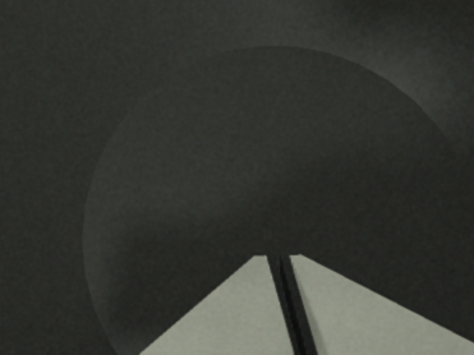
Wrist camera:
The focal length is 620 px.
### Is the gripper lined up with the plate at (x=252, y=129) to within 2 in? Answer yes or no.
yes

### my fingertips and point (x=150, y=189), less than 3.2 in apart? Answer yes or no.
yes

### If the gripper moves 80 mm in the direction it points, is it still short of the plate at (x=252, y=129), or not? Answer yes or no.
no

